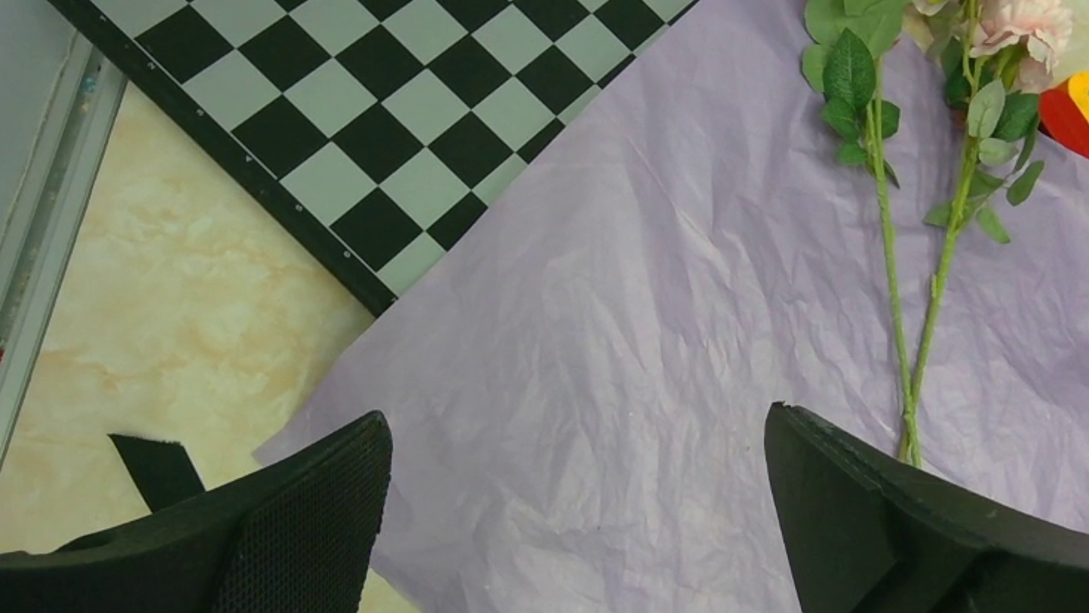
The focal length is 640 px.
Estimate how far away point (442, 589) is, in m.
0.326
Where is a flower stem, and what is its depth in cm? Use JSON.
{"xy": [874, 140], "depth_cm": 43.6}
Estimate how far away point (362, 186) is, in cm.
34.7
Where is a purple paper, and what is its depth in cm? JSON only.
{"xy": [652, 302], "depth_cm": 36.8}
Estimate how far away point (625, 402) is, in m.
0.367
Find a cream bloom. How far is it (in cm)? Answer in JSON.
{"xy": [1027, 17], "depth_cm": 43.1}
